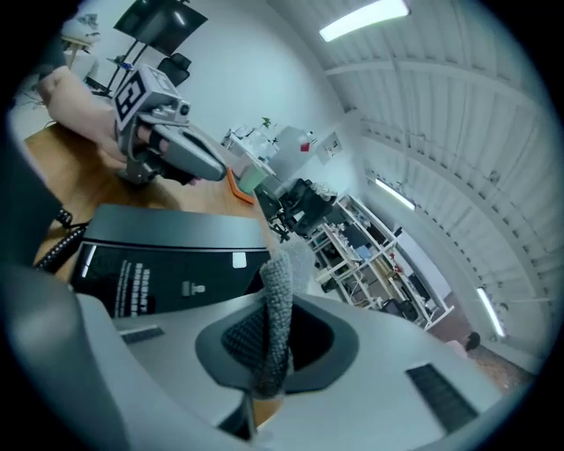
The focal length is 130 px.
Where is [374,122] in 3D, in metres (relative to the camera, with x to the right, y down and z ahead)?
(1.885, -2.065, 1.976)

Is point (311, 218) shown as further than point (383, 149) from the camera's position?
No

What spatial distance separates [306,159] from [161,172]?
2.481 meters

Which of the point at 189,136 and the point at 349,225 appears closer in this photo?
the point at 189,136

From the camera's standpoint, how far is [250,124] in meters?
1.954

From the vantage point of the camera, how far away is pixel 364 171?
3.405 meters

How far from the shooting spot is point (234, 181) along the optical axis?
1.463 feet

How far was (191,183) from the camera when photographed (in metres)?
0.199

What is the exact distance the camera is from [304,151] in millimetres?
2145

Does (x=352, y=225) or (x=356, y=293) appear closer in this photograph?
(x=352, y=225)

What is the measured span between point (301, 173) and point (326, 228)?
1.369 meters

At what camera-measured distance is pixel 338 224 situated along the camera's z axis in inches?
127.91

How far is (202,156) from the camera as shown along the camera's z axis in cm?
14.2

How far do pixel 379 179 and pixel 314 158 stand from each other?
5.924ft

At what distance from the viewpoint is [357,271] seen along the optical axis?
2.926 m

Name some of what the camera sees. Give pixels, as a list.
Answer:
- cloth [277, 303]
- phone [167, 256]

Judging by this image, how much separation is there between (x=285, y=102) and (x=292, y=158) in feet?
3.378

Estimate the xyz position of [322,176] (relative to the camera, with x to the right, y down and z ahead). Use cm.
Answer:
(102.2, -117.2, 308.3)
